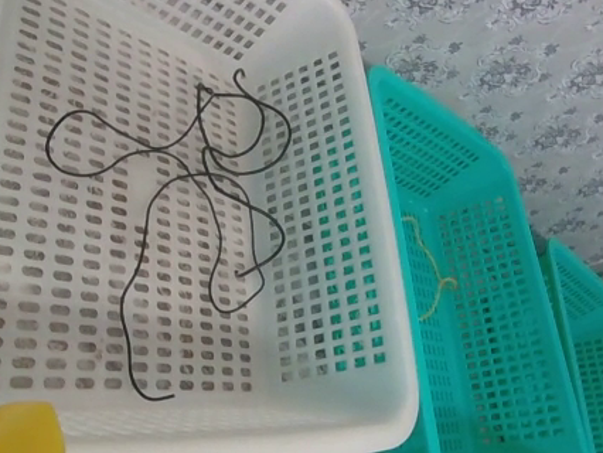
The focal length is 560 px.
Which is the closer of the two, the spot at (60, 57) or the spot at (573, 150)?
The spot at (60, 57).
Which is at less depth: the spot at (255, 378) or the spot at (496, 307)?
The spot at (255, 378).
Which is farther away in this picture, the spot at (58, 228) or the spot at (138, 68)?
The spot at (138, 68).
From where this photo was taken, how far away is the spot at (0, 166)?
30.7 centimetres.
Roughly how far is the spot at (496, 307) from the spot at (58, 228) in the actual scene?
43.1 centimetres.
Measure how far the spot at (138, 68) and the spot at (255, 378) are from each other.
23.4 centimetres.
